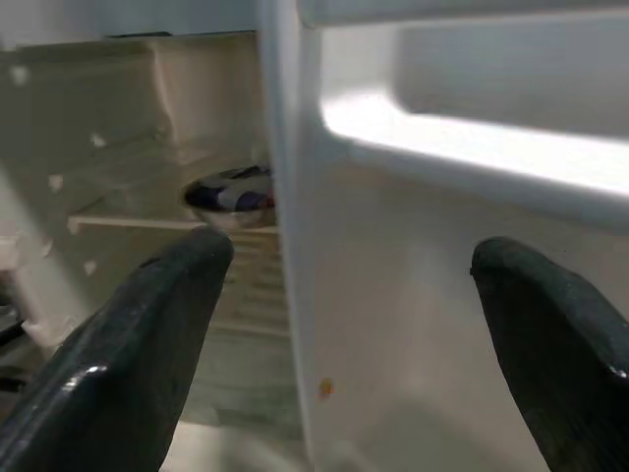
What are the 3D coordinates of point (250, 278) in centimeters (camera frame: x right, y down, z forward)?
(-10.0, 7.5, 63.0)

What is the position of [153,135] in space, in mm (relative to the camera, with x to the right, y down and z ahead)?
(-265, -159, 661)

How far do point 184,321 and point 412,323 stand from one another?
0.633 ft

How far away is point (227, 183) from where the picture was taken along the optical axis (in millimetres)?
498

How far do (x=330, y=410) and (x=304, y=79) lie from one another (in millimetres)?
189

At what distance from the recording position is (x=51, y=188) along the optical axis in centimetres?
49.1

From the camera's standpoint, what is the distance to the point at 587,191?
0.097 metres

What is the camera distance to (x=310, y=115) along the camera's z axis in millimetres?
155

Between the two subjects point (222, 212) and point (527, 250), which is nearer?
point (527, 250)

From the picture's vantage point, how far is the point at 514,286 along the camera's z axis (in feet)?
0.265

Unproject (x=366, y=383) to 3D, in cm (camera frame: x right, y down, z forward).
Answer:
(3.2, 9.2, 24.2)

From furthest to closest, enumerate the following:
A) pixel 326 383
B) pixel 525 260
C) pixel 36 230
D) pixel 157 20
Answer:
pixel 36 230, pixel 157 20, pixel 326 383, pixel 525 260

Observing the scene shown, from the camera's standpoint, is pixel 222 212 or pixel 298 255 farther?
pixel 222 212

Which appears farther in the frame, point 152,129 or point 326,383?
point 152,129

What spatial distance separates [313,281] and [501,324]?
114 mm

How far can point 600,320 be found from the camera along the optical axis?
0.063m

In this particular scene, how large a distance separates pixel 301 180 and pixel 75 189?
18.57 inches

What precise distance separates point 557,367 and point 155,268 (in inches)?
2.84

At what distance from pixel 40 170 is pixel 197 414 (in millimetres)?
446

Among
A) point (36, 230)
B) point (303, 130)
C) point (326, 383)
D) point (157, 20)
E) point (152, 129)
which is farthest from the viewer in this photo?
point (152, 129)

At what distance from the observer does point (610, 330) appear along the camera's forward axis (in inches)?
2.39

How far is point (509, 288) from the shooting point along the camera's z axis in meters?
0.083

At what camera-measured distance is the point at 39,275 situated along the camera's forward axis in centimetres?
48.5
